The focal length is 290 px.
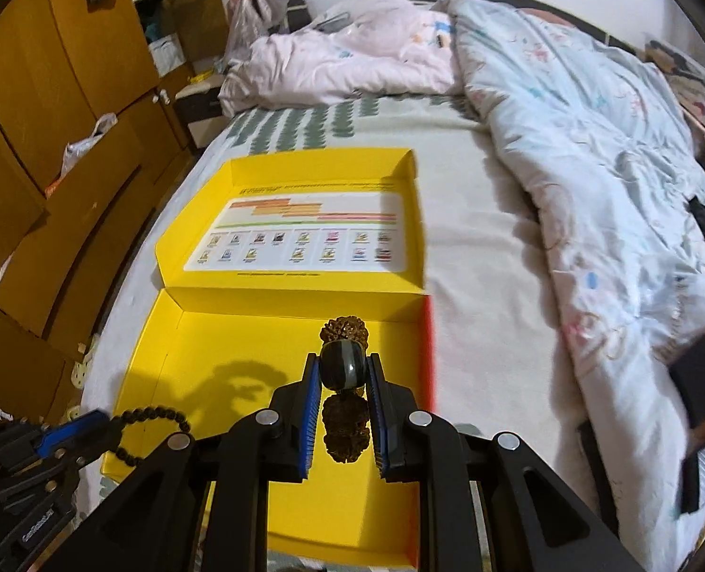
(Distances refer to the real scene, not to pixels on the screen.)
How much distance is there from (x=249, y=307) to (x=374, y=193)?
0.246 meters

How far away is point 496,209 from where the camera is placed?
40.9 cm

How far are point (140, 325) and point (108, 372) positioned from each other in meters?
0.095

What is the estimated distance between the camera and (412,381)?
0.284 meters

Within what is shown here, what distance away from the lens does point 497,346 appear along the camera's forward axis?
0.297 m

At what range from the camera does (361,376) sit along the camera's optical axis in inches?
4.23

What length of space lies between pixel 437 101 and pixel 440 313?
2.059 feet

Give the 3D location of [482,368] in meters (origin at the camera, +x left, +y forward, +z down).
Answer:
(-0.141, 0.286, 0.088)

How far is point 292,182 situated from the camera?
0.473m

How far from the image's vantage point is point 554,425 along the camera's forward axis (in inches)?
9.46

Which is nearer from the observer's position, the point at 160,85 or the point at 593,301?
the point at 593,301

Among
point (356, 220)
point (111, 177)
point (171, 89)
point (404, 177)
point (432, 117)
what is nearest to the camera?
point (356, 220)

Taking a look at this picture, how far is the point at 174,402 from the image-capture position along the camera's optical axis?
0.285m

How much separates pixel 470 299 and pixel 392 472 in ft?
0.989

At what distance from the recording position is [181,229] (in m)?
0.351

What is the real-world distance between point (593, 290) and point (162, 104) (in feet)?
5.815

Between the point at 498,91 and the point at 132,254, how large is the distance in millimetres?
1449

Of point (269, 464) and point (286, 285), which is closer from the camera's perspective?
point (269, 464)

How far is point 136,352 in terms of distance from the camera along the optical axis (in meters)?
0.270

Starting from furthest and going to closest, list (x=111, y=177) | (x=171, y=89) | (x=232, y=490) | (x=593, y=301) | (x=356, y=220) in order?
(x=171, y=89) → (x=111, y=177) → (x=356, y=220) → (x=593, y=301) → (x=232, y=490)

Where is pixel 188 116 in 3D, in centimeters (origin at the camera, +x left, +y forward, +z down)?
(85.1, 117.6, -90.2)

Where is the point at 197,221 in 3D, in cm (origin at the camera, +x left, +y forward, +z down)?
(22.8, 38.4, -9.7)

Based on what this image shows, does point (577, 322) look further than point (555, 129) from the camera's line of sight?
No
